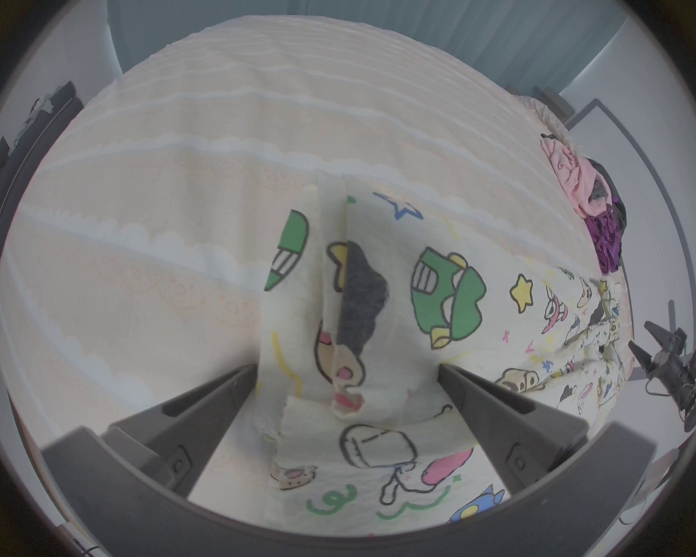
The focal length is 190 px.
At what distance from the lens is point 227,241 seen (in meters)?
0.082

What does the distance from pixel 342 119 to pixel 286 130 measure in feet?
0.151

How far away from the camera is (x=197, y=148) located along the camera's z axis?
0.092 meters

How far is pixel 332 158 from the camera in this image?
0.359ft

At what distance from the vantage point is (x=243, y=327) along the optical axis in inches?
2.92

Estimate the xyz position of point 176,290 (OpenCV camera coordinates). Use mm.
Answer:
(-80, 6, 71)

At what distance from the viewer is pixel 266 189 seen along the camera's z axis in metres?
0.094

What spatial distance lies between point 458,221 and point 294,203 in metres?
0.107

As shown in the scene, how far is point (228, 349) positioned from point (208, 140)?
13.6 centimetres

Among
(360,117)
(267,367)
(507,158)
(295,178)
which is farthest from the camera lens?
(507,158)

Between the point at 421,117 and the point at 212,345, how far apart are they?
9.92 inches

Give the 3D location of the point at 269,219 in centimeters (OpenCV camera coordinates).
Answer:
(-3.9, -3.0, 9.0)

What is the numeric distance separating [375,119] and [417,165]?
2.33 inches

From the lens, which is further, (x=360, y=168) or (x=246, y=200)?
(x=360, y=168)

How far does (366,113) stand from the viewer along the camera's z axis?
13.4 centimetres

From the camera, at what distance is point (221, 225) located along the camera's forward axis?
0.084 m

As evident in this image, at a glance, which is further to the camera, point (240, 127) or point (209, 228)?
point (240, 127)

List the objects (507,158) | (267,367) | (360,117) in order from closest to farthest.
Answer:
(267,367) → (360,117) → (507,158)

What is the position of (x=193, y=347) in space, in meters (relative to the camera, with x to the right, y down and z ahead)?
(-0.067, 0.030, 0.067)

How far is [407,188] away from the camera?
115mm

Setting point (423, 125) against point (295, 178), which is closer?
point (295, 178)

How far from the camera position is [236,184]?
9.1cm

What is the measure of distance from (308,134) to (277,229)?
79 mm
